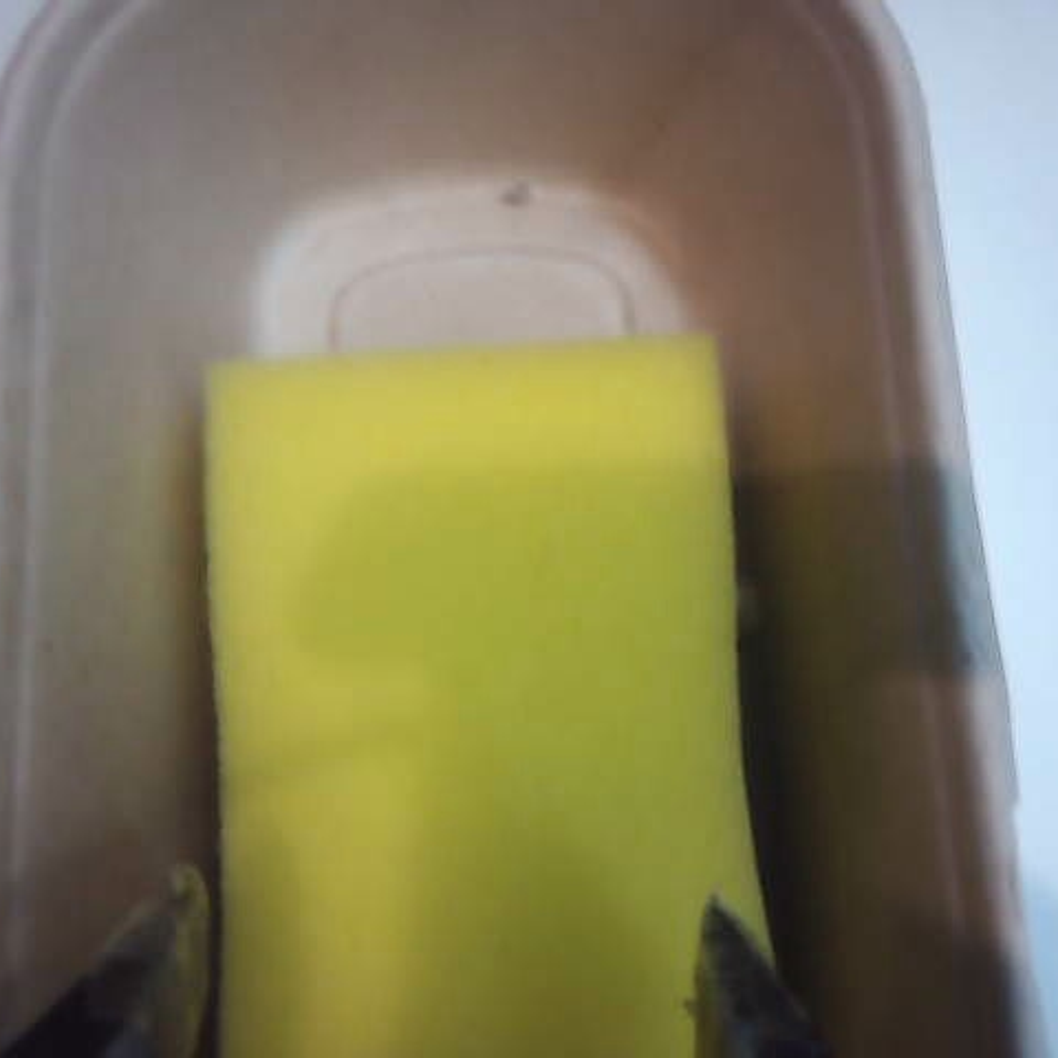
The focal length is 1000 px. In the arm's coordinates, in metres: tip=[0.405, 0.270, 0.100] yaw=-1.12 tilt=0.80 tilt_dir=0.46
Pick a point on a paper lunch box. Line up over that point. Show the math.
Paper lunch box: pixel (20, 549)
Going straight down, the gripper lands at: (466, 894)
Gap right in the picture ≈ -0.051 m
Gap up in the picture ≈ 0.037 m
Picture right, in the arm's axes = (cos(yaw), sin(yaw)) = (cos(-1.12), sin(-1.12)) = (0.436, -0.900)
Picture up, in the arm's axes = (-sin(yaw), cos(yaw)) = (0.900, 0.436)
Move = gap right × picture right + gap up × picture up = -0.051 × (0.436, -0.900) + 0.037 × (0.900, 0.436) = (0.011, 0.062) m
New position = tip + move = (0.405, 0.270) + (0.011, 0.062) = (0.416, 0.332) m
Distance to move = √(0.011² + 0.062²) = 0.063 m
Lined up already (within 0.02 m)? 0.063 ≥ 0.02, so no
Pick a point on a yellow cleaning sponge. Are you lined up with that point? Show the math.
Yellow cleaning sponge: pixel (474, 662)
Going straight down, the gripper lands at: (466, 894)
Gap right in the picture ≈ 0.000 m
Gap up in the picture ≈ 0.025 m
Picture right, in the arm's axes = (cos(yaw), sin(yaw)) = (cos(-1.12), sin(-1.12)) = (0.436, -0.900)
Picture up, in the arm's axes = (-sin(yaw), cos(yaw)) = (0.900, 0.436)
Move = gap right × picture right + gap up × picture up = 0.000 × (0.436, -0.900) + 0.025 × (0.900, 0.436) = (0.023, 0.011) m
New position = tip + move = (0.405, 0.270) + (0.023, 0.011) = (0.428, 0.281) m
Distance to move = √(0.023² + 0.011²) = 0.025 m
Lined up (within 0.02 m)? 0.025 ≥ 0.02, so no
